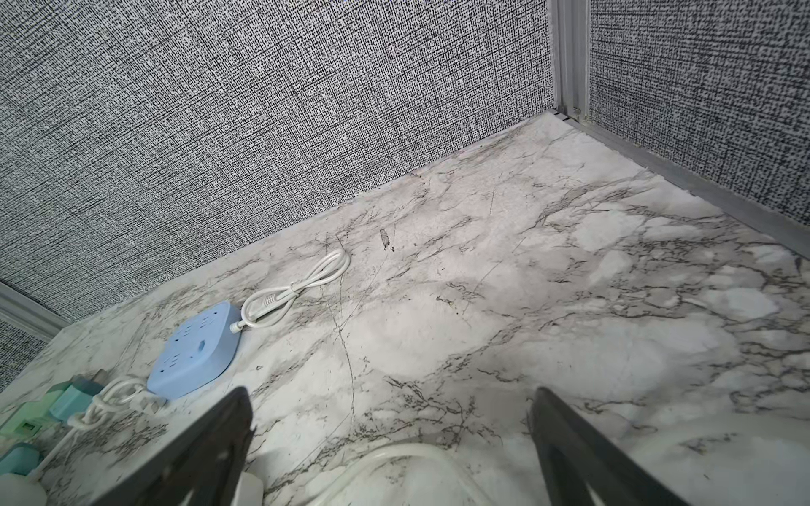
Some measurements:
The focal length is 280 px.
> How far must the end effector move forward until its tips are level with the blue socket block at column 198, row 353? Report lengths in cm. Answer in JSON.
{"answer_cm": 17.6}
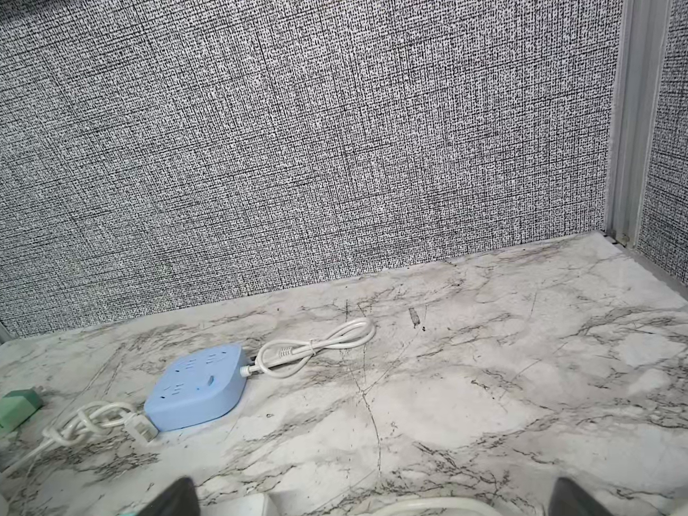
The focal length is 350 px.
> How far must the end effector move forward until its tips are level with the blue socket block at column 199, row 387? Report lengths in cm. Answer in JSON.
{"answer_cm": 24.9}
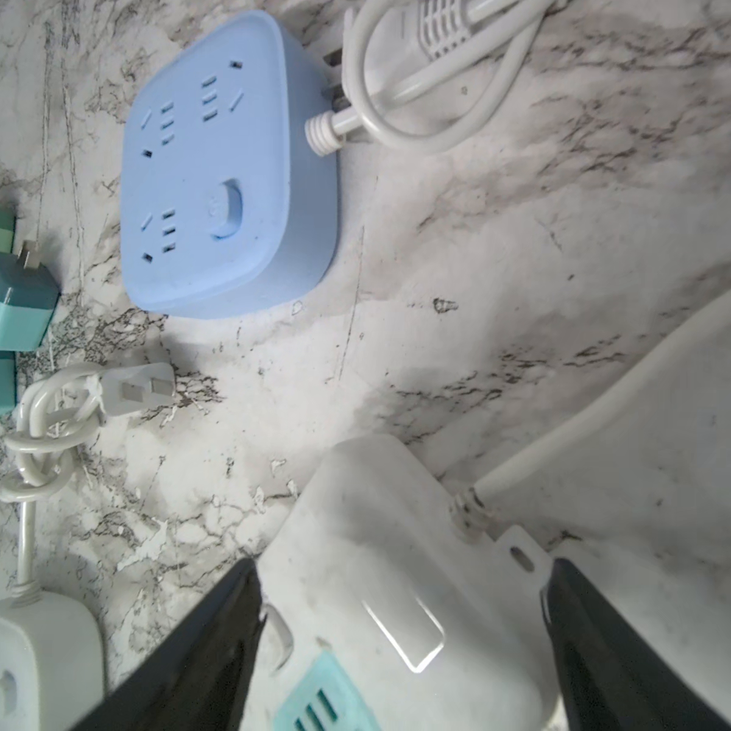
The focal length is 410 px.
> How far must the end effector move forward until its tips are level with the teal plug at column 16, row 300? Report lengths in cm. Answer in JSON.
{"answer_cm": 16.5}
